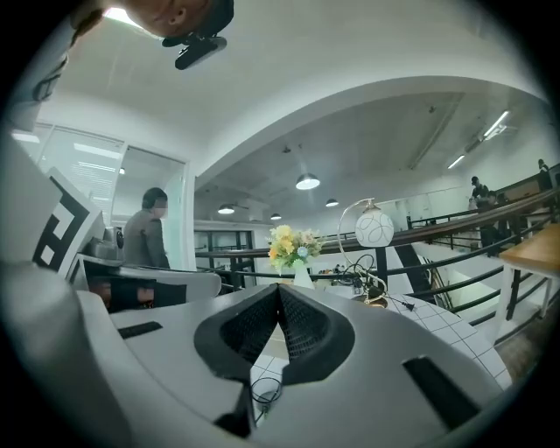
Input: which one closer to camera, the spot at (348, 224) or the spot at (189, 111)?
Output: The spot at (189, 111) is closer.
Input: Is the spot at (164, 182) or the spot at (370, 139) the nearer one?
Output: The spot at (164, 182), I think.
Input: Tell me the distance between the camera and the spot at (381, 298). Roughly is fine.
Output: Approximately 36 centimeters.
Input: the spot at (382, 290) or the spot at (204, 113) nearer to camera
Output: Should be the spot at (382, 290).
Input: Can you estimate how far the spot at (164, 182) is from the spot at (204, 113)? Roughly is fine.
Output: About 134 centimeters apart.
